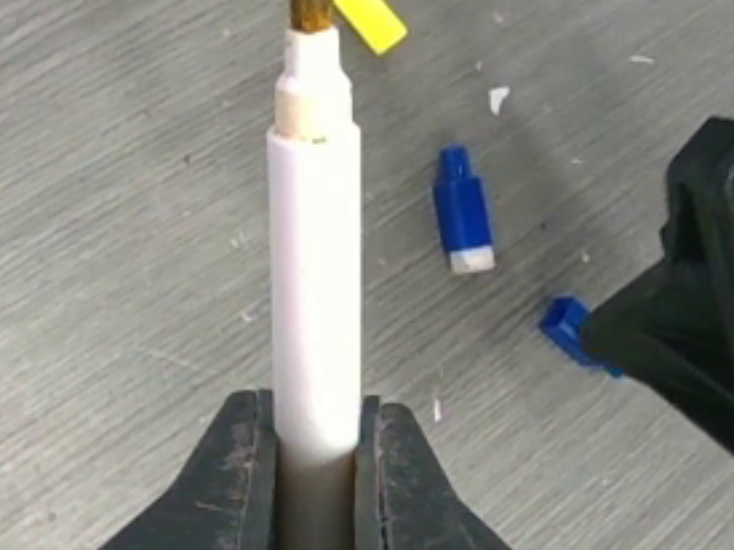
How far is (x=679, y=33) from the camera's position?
42.8 centimetres

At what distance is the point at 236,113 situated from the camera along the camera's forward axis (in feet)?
1.137

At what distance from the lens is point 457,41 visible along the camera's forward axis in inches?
15.12

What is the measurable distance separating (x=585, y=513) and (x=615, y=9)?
6.98 inches

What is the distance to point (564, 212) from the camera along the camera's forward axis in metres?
0.400

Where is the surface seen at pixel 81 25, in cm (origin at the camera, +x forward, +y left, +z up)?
(32.7, 8.2, 7.1)

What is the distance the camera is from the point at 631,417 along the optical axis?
407mm

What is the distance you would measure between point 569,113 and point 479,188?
0.179 ft

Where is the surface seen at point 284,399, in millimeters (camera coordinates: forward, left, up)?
(117, 9, -13)

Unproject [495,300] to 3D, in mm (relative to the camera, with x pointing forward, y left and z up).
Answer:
(385, -42, -8)

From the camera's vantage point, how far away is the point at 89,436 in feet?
1.053

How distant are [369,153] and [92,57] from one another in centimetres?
9.1

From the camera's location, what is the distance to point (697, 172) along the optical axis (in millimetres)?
262

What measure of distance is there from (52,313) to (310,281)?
0.223 m

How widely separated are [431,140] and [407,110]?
0.013 m

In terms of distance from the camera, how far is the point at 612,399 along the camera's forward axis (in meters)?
0.405

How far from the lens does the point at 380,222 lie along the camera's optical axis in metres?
0.367

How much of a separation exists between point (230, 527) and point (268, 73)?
0.269 metres
